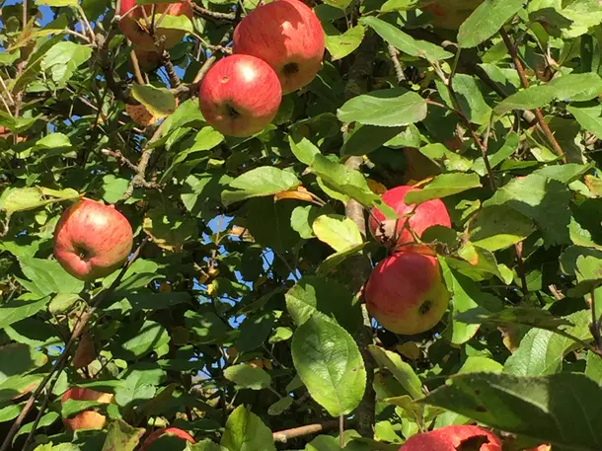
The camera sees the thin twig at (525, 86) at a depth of 99.9 cm.
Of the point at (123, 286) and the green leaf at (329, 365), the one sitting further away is the point at (123, 286).
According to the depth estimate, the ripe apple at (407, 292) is 84.7 cm from the camera.
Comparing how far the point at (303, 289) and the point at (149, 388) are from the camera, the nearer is the point at (303, 289).
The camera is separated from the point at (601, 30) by 101.2 cm.
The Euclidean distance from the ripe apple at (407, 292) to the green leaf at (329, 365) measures 13.4 cm.
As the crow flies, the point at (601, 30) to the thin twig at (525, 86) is 9.2 cm.
